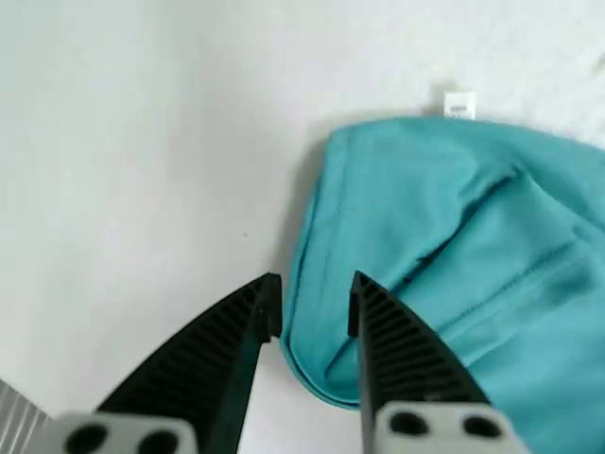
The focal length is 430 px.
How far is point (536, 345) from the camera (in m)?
0.191
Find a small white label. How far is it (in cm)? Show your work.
Position in the image: (460, 105)
Edge pixels: (442, 103), (474, 105)
Size in the image = sqrt((474 - 442)**2 + (105 - 103)**2) = 32 px
True size ~ 1.5 cm
Depth = focal length * true size / size in the image = 430 * 1.5 / 32 = 20.2 cm
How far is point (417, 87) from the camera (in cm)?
21.3
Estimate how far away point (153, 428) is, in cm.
7.2
